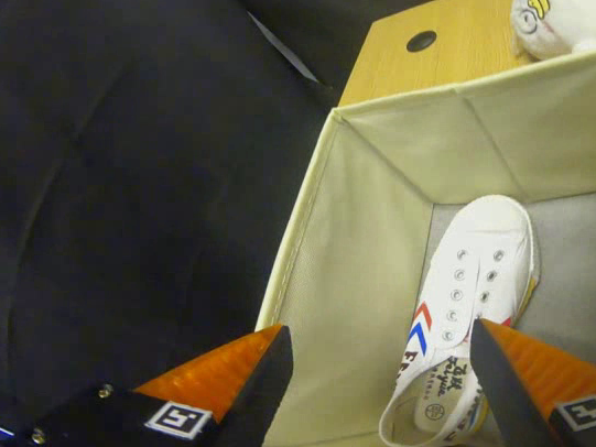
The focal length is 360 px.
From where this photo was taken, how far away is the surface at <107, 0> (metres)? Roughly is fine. Around 0.53m.
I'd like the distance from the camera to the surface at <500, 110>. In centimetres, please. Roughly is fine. 18cm or so.
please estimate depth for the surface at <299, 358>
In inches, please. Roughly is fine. Somewhere near 8in.
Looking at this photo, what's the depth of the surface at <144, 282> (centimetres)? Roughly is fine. I'd say 72cm.
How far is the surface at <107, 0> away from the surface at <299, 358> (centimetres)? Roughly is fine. I'd say 80cm.
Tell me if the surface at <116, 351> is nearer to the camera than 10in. No.
